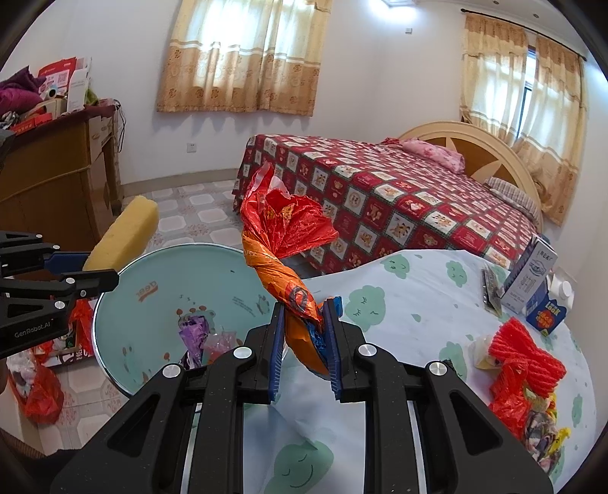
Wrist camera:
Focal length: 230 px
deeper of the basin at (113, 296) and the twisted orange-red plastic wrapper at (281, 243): The basin
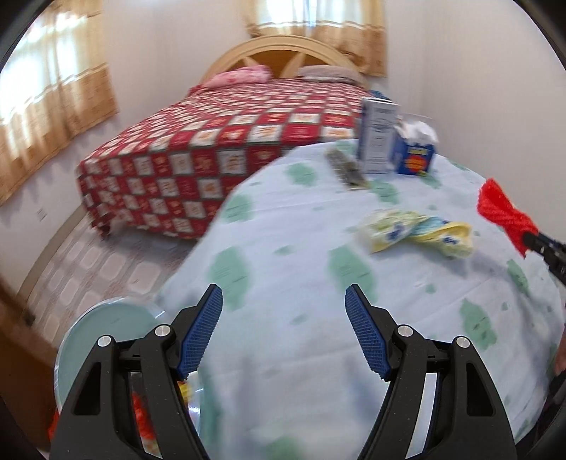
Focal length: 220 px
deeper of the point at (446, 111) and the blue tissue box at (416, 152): The point at (446, 111)
